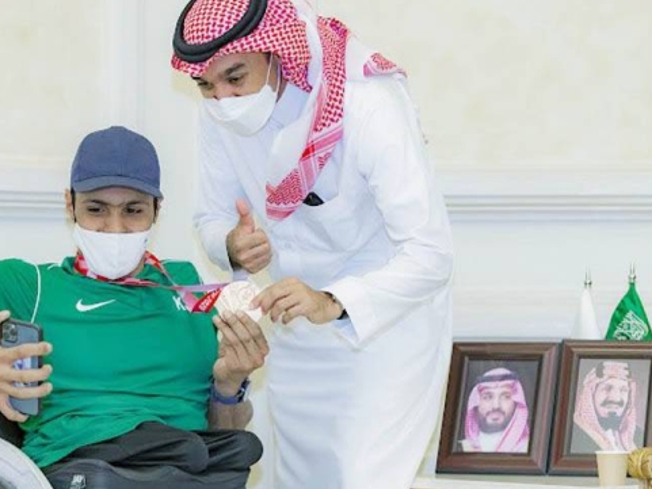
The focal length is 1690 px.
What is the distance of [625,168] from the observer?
4201 millimetres

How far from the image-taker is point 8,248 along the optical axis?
4061 millimetres

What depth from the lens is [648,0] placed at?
166 inches

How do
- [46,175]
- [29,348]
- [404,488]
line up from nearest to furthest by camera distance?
[29,348] < [404,488] < [46,175]

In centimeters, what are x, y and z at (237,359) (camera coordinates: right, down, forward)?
(-16, 21, 311)

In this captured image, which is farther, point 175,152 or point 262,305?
point 175,152

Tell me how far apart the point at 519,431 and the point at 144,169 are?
1.20m

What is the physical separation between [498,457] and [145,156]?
117 centimetres

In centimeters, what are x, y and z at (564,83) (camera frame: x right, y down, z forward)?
(60, -40, 421)

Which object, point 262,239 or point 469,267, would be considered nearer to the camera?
point 262,239

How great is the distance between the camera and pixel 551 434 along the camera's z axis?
3.84 meters

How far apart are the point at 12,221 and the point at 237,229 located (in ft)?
3.34

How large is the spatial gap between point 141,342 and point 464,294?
1251 mm

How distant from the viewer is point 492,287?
13.7 feet

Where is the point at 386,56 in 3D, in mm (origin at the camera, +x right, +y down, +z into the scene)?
(152, -469, 4198)

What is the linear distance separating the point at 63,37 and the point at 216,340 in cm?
119

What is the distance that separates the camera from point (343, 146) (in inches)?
129

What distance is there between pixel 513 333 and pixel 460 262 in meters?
0.22

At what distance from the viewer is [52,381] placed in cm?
305

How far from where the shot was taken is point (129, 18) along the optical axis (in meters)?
4.14

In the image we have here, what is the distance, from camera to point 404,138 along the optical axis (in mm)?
3217

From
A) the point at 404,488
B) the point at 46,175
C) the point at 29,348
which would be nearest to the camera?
the point at 29,348

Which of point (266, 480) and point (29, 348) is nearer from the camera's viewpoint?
point (29, 348)
